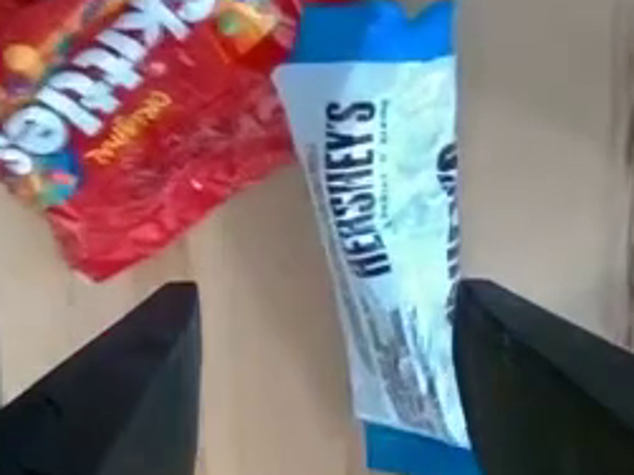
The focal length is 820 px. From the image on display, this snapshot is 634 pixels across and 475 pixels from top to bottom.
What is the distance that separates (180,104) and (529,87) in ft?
0.204

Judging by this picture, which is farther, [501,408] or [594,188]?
[594,188]

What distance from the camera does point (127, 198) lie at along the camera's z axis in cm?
15.9

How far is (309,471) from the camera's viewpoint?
17.9 cm

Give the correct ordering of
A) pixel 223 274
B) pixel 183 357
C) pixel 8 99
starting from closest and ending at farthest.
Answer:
pixel 183 357, pixel 8 99, pixel 223 274

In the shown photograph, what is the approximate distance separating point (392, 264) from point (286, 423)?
54 millimetres

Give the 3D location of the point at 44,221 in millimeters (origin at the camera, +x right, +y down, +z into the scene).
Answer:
(-59, -4, 174)

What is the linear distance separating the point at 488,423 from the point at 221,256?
0.272ft

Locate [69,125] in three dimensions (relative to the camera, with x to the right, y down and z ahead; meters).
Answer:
(-0.046, -0.021, 0.149)

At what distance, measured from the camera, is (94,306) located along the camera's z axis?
7.00 inches

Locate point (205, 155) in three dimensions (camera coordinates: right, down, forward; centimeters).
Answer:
(-2.1, -1.6, 15.3)

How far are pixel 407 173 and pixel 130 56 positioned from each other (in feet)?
0.175

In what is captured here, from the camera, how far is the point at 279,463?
0.591 feet

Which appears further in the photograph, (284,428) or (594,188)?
(284,428)

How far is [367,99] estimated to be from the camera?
0.432 ft

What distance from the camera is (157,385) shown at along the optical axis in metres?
0.077

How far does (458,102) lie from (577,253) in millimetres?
35

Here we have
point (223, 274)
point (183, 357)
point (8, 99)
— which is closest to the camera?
point (183, 357)

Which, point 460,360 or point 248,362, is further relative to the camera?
point 248,362

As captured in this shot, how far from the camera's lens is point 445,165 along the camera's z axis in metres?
0.141

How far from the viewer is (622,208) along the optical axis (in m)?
0.149

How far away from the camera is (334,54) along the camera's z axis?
134 mm
